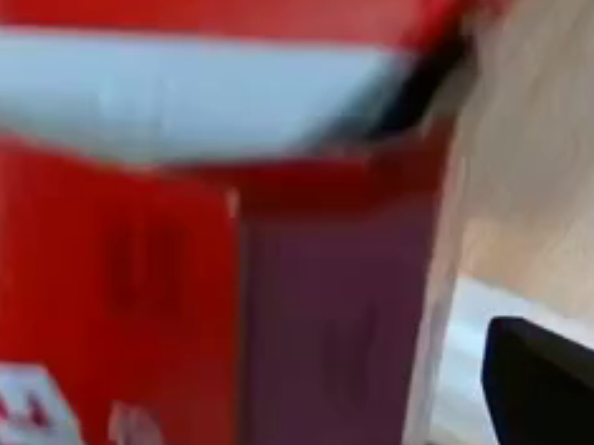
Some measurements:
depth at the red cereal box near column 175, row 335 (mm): 56
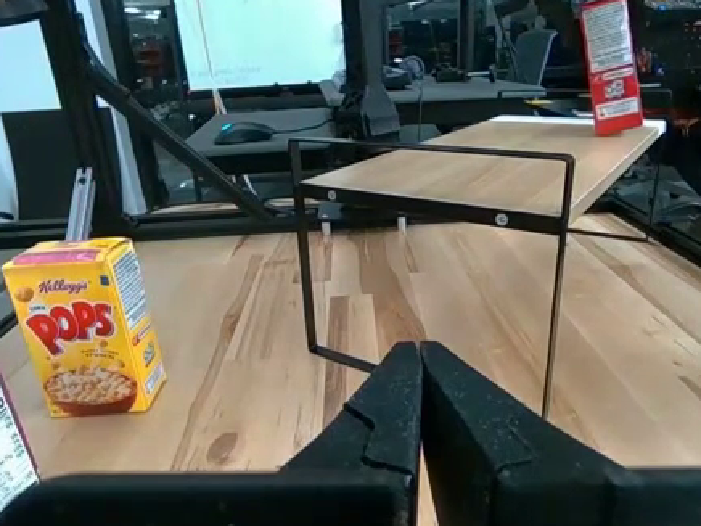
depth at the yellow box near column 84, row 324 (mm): 360
